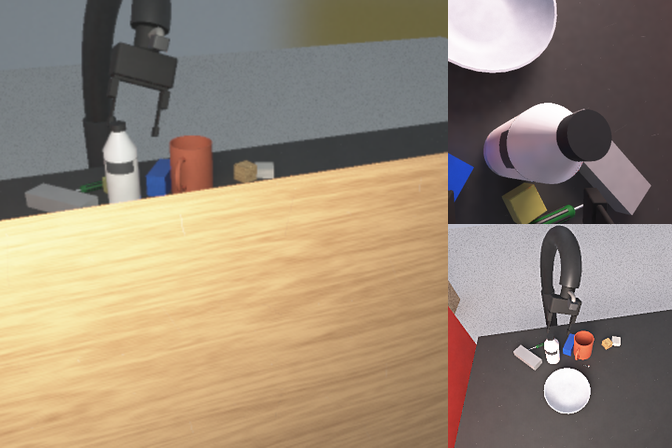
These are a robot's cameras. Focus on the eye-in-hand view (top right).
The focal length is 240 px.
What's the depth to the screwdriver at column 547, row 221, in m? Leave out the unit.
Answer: 0.27
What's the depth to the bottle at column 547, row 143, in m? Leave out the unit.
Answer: 0.16
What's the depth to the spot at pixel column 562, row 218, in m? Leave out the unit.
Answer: 0.28
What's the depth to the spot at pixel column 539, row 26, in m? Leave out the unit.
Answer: 0.31
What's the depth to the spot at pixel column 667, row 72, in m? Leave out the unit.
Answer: 0.44
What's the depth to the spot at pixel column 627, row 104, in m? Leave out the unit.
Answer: 0.38
